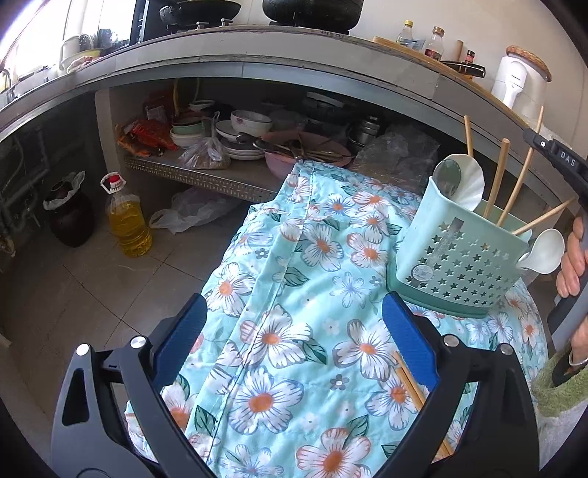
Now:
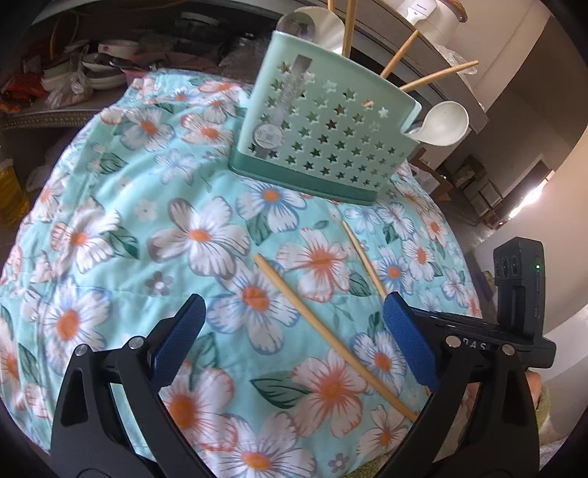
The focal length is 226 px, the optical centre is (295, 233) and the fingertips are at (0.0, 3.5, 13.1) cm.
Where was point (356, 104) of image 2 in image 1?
[488, 253]
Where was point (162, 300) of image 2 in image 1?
[340, 393]
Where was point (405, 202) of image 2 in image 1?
[510, 310]
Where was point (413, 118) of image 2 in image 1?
[525, 255]
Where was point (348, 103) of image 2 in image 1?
[483, 253]
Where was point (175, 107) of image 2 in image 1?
[340, 224]
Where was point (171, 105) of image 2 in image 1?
[336, 221]
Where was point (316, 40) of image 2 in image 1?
[462, 186]
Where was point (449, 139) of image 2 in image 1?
[548, 266]
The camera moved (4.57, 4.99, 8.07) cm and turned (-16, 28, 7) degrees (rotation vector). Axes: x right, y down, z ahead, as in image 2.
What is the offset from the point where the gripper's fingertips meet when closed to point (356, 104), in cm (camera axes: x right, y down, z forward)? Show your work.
In image 1: (488, 253)
Lens distortion: too large to triangulate
Depth by eye ~ 16.2 cm
Right of the camera ~ 5.1 cm
Down from the camera ~ -10.8 cm
From the fingertips = (right, down, depth) - fingertips = (5.1, -10.8, 16.2) - (0.0, 3.5, 13.1) = (5.1, -14.3, 3.1) cm
Would closing now pinch that exact spot? no
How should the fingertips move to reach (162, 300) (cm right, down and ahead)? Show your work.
In image 1: (340, 393)
Lens distortion: too large to triangulate
Depth by eye ~ 11.7 cm
Right of the camera ~ -8.1 cm
Down from the camera ~ 4.1 cm
From the fingertips = (right, down, depth) - fingertips = (-8.1, 4.1, 11.7) - (0.0, 3.5, 13.1) = (-8.1, 0.6, -1.4) cm
Would closing now pinch that exact spot? no
